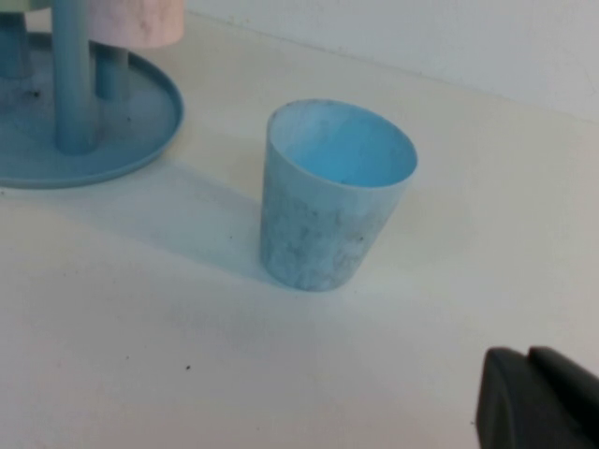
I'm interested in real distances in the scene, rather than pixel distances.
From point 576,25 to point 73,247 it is 500 mm.
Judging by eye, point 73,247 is 316 mm from the camera.
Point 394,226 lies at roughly 396 mm from the camera.
